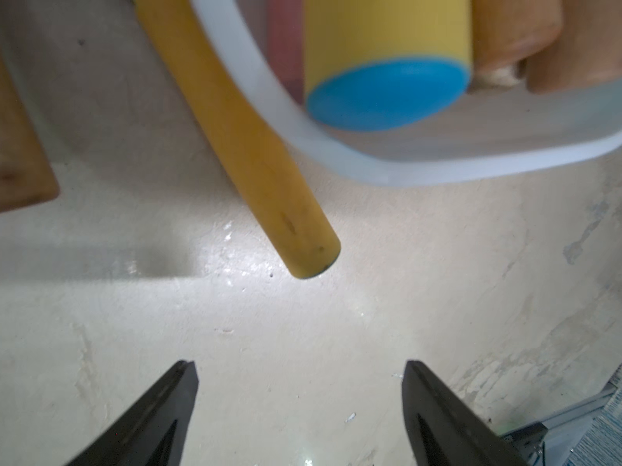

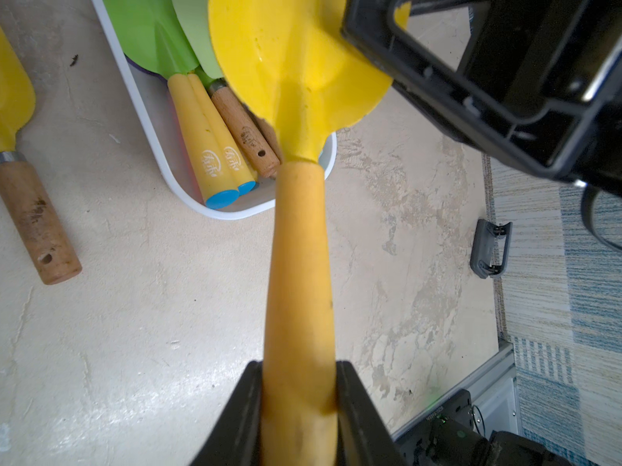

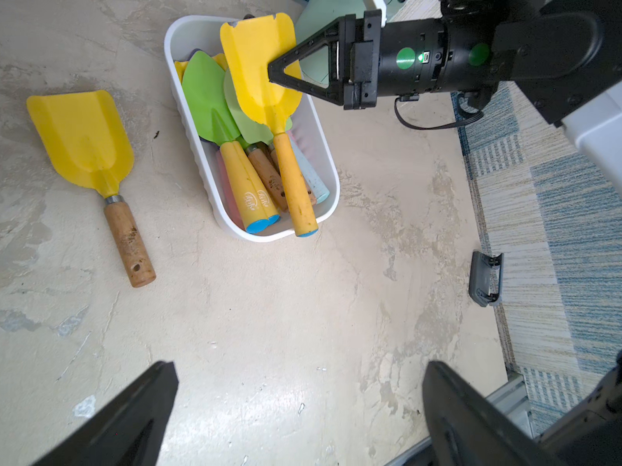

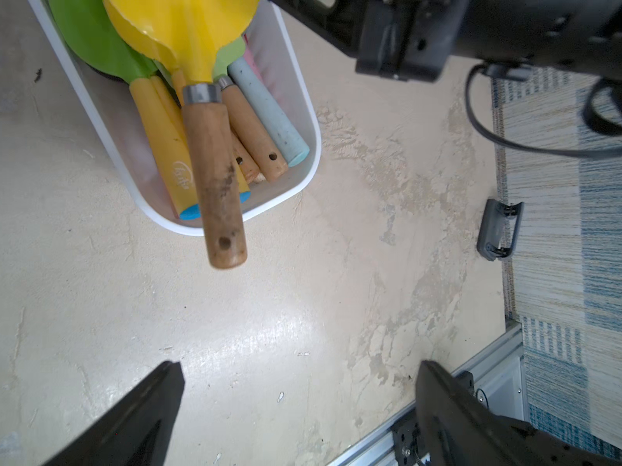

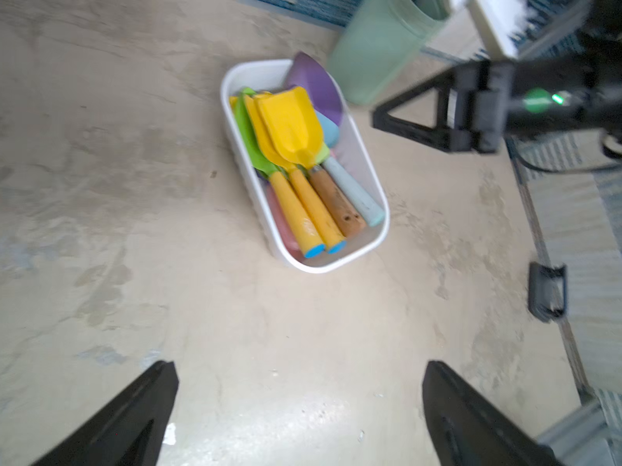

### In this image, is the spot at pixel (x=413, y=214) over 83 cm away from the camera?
no

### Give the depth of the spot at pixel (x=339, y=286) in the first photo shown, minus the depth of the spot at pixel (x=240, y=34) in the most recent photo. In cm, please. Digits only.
-21.9

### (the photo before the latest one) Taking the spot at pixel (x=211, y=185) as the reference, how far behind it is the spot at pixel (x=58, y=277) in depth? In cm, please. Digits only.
6.9

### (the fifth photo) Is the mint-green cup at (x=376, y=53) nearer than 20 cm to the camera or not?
no

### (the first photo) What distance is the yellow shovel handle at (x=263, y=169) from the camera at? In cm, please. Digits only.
8.7

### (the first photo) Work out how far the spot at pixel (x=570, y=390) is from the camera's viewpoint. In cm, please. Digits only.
39.6

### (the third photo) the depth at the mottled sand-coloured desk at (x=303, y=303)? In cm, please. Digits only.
35.9

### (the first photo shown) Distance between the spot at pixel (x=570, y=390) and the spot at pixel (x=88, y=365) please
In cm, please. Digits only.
57.3

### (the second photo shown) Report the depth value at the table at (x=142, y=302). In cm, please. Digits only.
21.7

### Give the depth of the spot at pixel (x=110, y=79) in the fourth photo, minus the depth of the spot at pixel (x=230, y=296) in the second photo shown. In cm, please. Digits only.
-6.3

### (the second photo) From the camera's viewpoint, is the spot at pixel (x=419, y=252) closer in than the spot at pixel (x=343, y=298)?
no

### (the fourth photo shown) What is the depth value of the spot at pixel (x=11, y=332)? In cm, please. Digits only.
18.4

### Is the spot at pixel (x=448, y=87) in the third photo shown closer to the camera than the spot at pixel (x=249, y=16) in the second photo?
no

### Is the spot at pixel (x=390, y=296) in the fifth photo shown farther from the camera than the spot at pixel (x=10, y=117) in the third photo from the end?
yes

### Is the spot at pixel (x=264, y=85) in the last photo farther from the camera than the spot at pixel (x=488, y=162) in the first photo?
yes

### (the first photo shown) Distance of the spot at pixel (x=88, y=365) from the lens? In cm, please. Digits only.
11.5

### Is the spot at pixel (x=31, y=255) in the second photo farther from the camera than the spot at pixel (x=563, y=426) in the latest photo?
no

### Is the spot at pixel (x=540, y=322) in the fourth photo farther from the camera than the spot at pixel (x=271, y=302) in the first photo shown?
yes

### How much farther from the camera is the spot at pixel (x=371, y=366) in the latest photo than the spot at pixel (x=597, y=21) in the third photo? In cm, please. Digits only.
20.2

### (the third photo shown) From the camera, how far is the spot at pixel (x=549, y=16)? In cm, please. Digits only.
17.2

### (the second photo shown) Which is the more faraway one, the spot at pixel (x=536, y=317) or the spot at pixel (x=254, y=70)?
spot at pixel (x=536, y=317)

